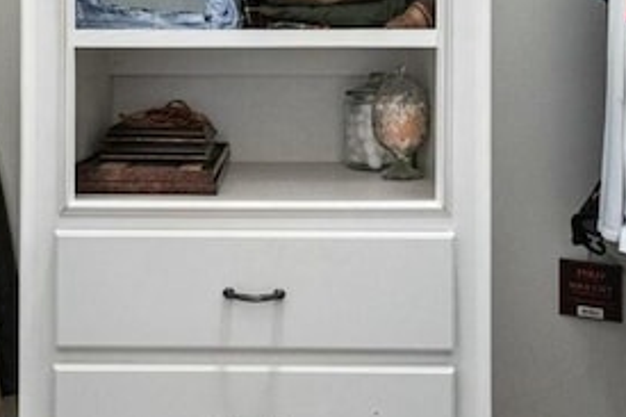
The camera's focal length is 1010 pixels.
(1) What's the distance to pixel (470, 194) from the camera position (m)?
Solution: 1.44 metres
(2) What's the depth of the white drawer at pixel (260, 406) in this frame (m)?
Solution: 1.42 metres
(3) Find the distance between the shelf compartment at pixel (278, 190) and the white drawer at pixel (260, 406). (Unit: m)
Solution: 0.32 metres
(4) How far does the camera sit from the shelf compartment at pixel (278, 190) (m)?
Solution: 1.56 metres
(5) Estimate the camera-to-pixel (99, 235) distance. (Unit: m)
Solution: 1.43 metres
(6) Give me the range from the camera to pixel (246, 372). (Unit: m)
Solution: 1.42 metres
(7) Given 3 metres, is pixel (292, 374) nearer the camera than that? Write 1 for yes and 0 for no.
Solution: 1
